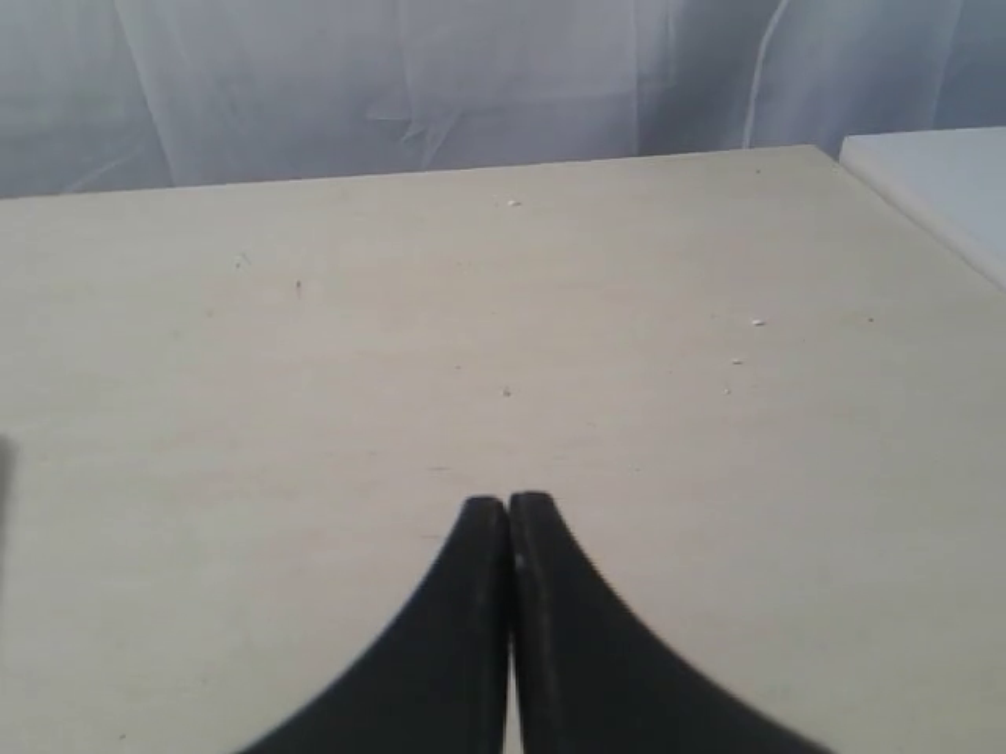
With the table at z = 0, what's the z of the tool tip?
I'd estimate 16.7 cm.
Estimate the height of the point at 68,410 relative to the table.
It's 0.0 cm up.
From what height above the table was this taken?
The camera is at 26.4 cm.
